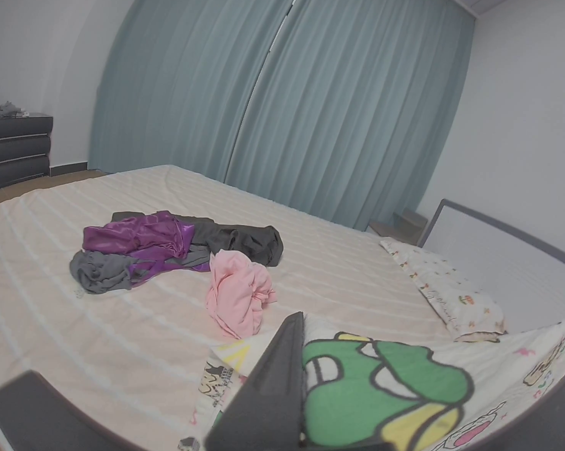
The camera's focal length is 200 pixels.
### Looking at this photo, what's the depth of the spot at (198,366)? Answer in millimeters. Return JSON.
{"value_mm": 273}

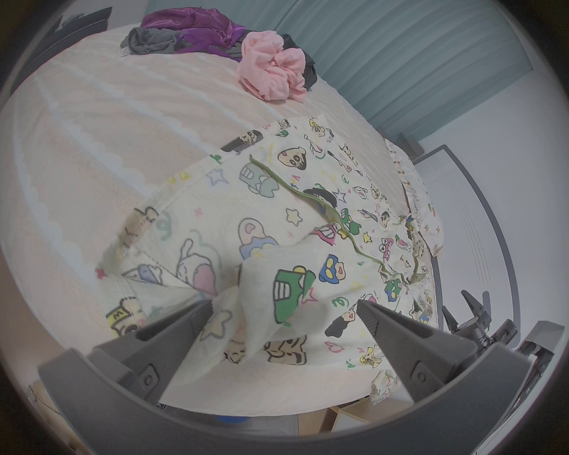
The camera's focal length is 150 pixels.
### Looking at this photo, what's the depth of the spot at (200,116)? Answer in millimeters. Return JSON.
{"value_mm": 148}

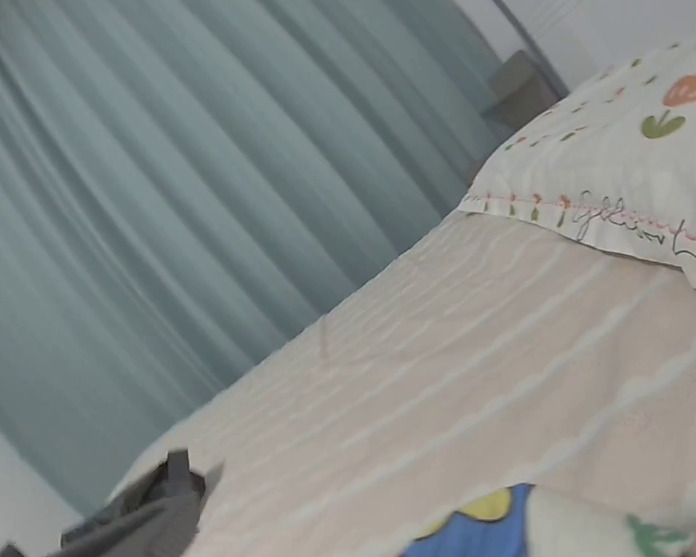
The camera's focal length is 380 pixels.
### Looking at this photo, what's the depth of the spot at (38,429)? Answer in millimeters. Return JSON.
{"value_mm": 1789}

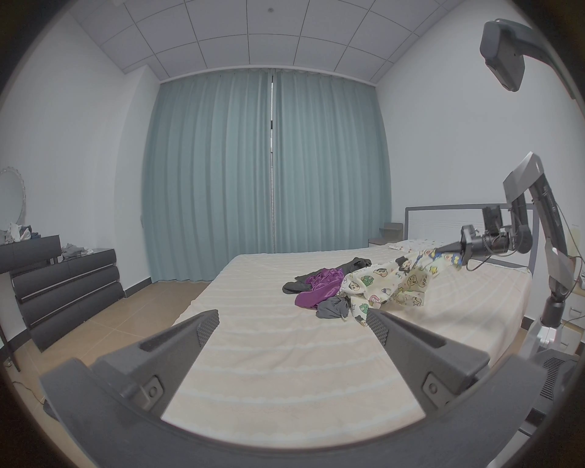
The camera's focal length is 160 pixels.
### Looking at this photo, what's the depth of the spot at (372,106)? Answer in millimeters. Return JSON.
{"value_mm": 1800}

